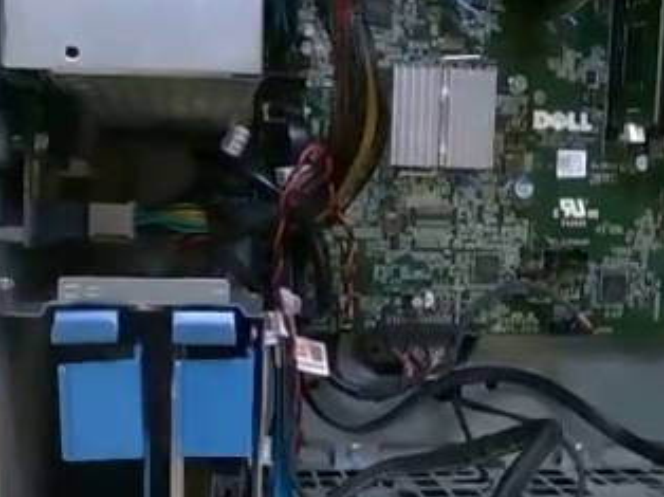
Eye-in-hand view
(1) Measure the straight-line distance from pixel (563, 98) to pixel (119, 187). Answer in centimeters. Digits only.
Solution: 19.2
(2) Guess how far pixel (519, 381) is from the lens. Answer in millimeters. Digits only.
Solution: 384
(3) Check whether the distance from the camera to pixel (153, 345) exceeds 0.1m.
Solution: Yes.
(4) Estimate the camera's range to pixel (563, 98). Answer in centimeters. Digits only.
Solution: 37.5
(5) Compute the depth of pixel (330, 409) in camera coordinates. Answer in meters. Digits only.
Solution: 0.371
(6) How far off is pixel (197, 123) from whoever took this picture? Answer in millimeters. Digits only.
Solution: 303
